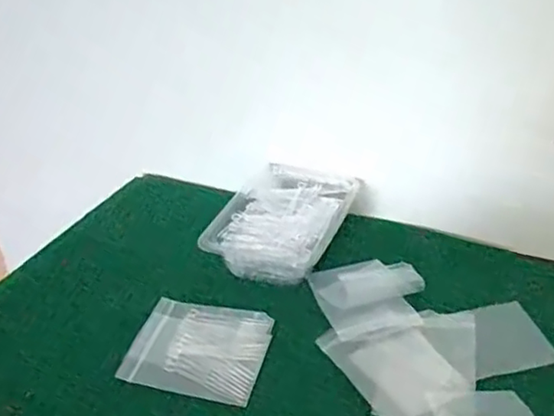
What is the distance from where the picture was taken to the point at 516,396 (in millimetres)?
500

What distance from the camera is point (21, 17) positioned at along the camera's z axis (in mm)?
983

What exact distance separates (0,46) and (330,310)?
2.373ft

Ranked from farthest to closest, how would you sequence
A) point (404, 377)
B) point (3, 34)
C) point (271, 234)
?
point (3, 34)
point (271, 234)
point (404, 377)

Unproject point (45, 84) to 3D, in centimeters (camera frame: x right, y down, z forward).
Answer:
(-40.0, -21.3, 106.9)

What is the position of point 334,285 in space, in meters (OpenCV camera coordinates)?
(0.058, 0.078, 0.620)

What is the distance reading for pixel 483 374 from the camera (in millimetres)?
519

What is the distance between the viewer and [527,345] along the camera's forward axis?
540 mm

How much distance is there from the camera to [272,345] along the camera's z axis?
572 mm

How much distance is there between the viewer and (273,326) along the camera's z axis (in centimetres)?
58.9

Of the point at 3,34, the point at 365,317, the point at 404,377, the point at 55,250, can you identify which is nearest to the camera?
the point at 404,377

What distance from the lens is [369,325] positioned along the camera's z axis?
57.2 centimetres

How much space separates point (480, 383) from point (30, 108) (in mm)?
888

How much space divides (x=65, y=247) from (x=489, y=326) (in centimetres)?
48.7

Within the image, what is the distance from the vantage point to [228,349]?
571 mm

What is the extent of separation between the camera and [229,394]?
0.527 meters

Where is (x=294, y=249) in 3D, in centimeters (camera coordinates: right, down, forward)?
(1.8, 4.2, 62.4)

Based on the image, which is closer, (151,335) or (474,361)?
(474,361)

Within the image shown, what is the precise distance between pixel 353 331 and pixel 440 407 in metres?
0.110

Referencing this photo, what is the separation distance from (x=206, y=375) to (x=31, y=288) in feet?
0.886

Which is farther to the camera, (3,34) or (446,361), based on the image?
(3,34)

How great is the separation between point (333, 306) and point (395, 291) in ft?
0.214
